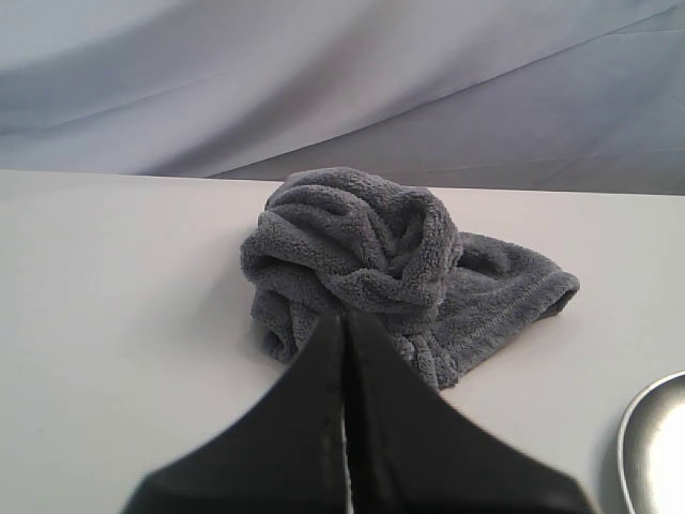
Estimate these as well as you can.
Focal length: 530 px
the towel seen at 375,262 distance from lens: 41 centimetres.
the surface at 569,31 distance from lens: 100 centimetres.
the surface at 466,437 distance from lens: 7 centimetres.
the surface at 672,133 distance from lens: 107 centimetres.
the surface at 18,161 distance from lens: 114 centimetres.
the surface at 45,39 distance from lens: 101 centimetres.
